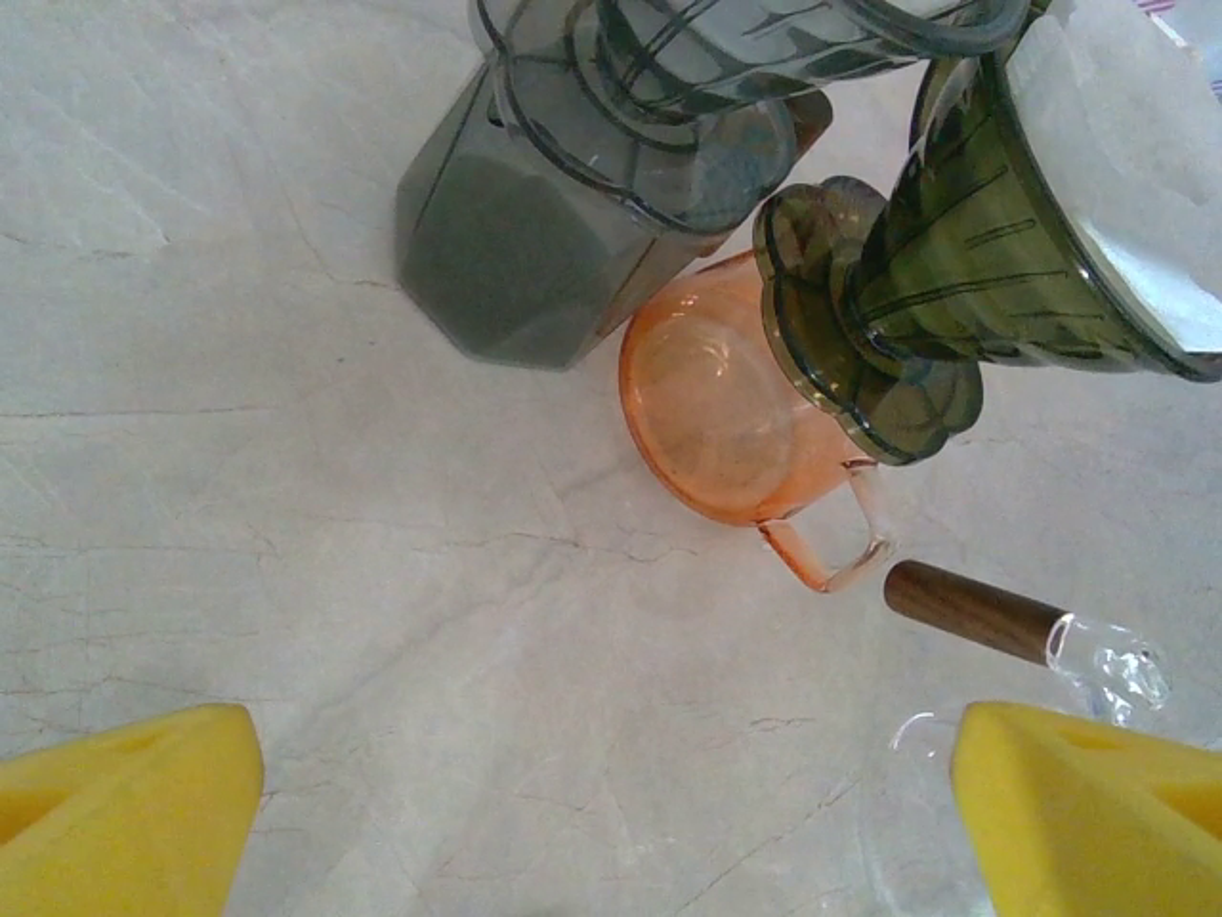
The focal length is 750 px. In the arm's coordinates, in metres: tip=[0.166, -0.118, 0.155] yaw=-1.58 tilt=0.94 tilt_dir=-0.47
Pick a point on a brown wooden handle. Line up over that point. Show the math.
Brown wooden handle: pixel (999, 619)
Spot straight below the gripper: (340, 742)
Error right in the picture: about 0.200 m
Error up in the picture: about 0.037 m
Picture right, in the arm's axes = (cos(yaw), sin(yaw)) = (cos(-1.58), sin(-1.58)) = (-0.009, -1.000)
Picture up, in the arm's axes = (-sin(yaw), cos(yaw)) = (1.000, -0.009)
Move = error right * picture right + error up * picture up = 0.200 * (-0.009, -1.000) + 0.037 * (1.000, -0.009) = (0.035, -0.200) m
Target = tip + move = (0.166, -0.118) + (0.035, -0.200) = (0.201, -0.318) m
Distance to move = sqrt(0.035^2 + (-0.200)^2) = 0.203 m
Lined up already (within 0.02 m)? 0.203 >= 0.02, so no
